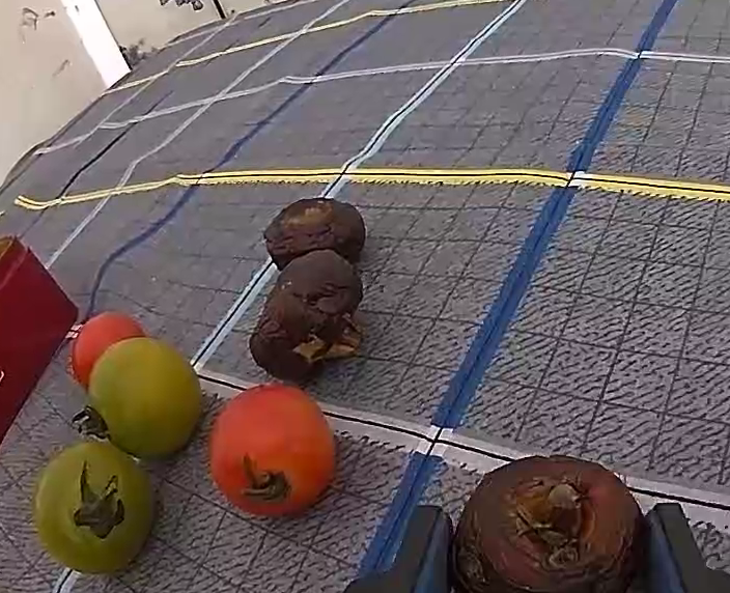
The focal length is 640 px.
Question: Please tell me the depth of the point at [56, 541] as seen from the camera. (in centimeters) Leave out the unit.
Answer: 15.4

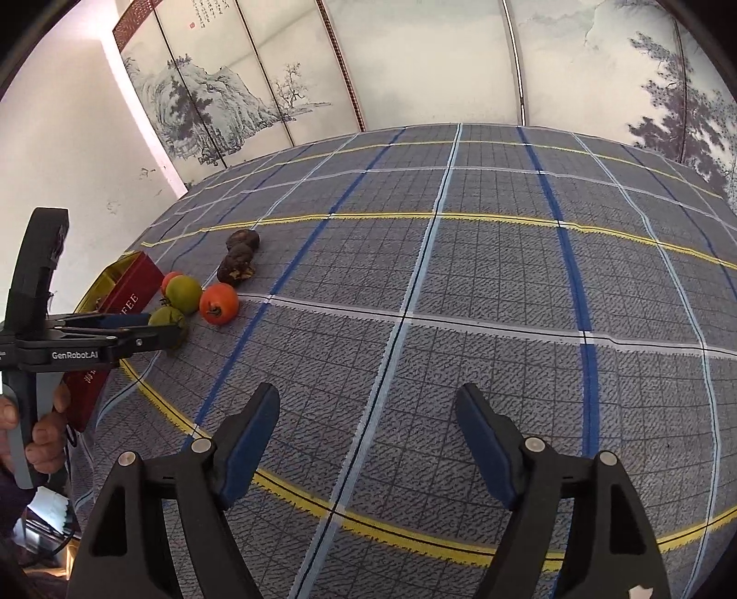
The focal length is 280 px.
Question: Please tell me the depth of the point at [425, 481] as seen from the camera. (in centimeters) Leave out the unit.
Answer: 10.2

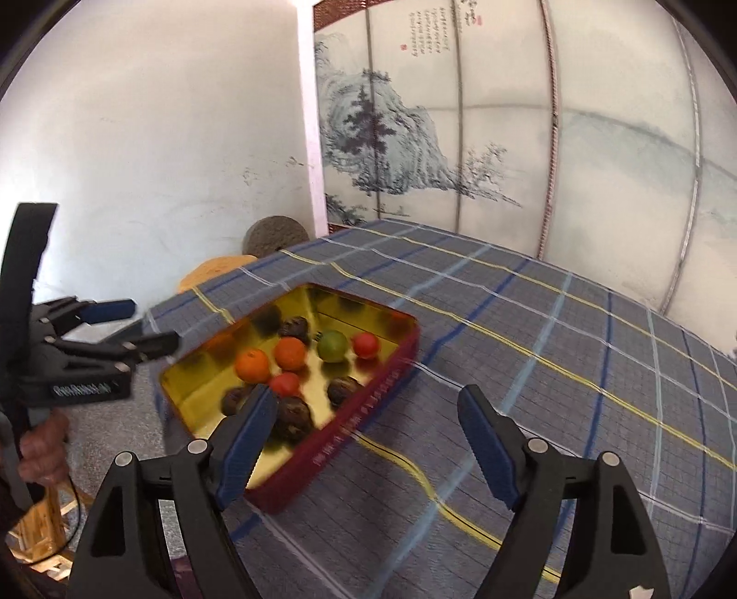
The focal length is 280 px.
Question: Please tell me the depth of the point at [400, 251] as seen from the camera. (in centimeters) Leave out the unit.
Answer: 58.7

